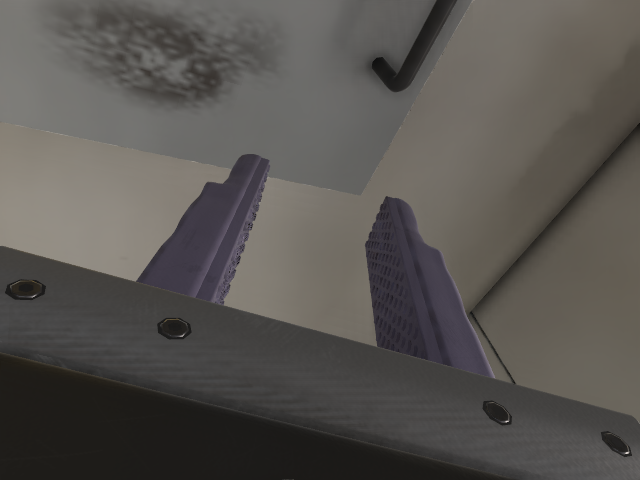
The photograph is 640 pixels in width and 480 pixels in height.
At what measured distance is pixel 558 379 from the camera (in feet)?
2.048

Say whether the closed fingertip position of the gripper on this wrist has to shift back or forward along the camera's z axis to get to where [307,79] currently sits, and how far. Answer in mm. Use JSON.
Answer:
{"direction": "forward", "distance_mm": 110}

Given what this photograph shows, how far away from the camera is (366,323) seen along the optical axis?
0.714 m

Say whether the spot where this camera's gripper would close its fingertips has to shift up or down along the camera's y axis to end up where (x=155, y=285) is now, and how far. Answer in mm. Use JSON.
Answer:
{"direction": "down", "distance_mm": 22}

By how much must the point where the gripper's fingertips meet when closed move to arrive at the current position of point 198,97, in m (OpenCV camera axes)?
(-0.073, -0.072, 0.099)

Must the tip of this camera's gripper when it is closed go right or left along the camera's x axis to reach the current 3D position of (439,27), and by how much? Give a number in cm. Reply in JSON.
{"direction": "right", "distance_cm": 6.4}

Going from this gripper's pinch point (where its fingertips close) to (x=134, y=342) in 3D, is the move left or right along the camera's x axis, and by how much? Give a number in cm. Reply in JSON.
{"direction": "left", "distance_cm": 2.5}

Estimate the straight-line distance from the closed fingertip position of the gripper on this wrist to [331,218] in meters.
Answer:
0.361

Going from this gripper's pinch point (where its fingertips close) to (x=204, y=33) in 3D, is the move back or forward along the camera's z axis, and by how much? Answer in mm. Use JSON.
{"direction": "forward", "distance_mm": 76}

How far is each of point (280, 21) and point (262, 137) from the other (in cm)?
7.5

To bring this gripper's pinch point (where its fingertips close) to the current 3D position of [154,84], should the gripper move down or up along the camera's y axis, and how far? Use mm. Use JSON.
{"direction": "up", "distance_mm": 76}

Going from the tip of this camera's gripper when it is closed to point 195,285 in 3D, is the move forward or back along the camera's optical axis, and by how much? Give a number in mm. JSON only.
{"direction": "back", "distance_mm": 90}

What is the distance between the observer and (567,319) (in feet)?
2.047

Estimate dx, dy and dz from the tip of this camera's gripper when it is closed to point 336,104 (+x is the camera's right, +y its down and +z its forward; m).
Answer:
(0.011, -0.076, 0.127)

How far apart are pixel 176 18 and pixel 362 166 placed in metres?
0.162

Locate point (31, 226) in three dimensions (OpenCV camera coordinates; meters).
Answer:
(-0.274, -0.013, 0.450)

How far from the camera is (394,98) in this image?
0.321m

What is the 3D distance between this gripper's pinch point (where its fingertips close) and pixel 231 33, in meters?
0.138

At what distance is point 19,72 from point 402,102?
0.228m

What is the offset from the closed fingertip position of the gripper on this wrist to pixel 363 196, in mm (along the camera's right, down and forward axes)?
(49, -36, 350)
